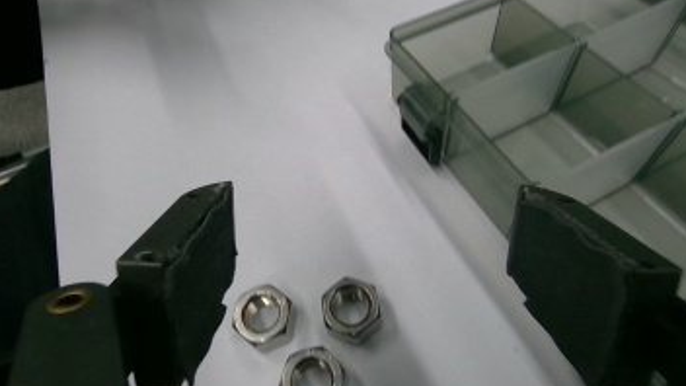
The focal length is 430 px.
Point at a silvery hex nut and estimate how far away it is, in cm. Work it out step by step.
Position in the image: (312, 357)
Endpoints: (281, 379), (345, 379)
Apparent size = 345 - 281 = 64 px
Real size ~ 2.2 cm
Depth = focal length * real size / apparent size = 430 * 2.2 / 64 = 14.8 cm
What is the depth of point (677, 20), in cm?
19.1
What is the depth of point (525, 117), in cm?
19.7
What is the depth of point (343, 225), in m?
0.183
